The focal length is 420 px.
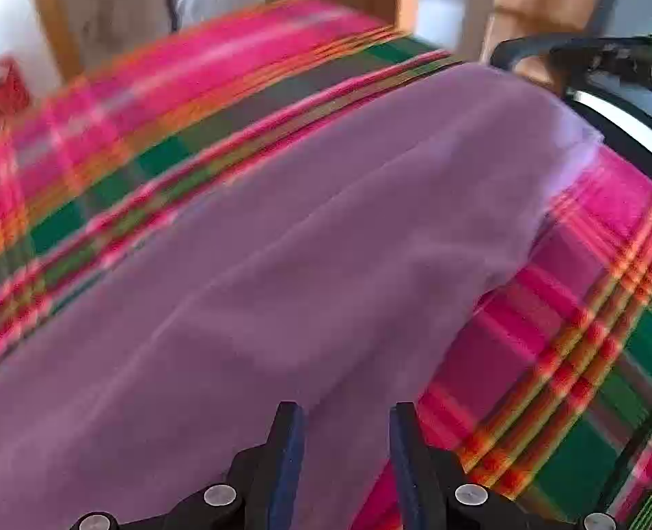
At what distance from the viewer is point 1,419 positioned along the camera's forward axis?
0.14 m

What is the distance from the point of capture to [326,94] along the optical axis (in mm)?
267

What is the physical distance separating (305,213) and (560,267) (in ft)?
0.41

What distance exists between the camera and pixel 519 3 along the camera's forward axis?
829 mm

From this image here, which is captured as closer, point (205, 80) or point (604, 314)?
point (604, 314)

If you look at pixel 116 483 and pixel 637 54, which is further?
pixel 637 54

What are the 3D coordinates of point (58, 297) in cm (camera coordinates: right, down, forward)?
(-13.5, 1.3, 18.1)

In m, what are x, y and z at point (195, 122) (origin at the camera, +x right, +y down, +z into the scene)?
(-0.086, -0.095, 0.257)

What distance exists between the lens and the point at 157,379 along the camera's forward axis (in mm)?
140

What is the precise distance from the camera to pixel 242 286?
0.543 ft

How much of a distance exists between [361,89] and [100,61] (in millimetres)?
1397

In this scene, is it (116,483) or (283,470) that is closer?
(283,470)

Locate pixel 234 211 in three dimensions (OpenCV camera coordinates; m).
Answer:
(-0.045, -0.027, 0.204)

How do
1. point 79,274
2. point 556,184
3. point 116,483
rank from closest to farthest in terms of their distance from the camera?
point 116,483, point 79,274, point 556,184

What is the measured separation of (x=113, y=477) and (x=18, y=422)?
6.2 centimetres

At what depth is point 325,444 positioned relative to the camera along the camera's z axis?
0.449 feet

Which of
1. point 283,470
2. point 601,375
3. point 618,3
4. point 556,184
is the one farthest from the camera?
point 618,3

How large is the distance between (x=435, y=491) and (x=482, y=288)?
0.371 feet

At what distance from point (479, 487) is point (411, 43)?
13.53 inches

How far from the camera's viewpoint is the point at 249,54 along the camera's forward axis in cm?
31.4

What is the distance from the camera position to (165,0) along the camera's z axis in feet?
4.07

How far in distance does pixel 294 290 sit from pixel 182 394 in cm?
6.0

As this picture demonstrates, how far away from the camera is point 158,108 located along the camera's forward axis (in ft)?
0.90
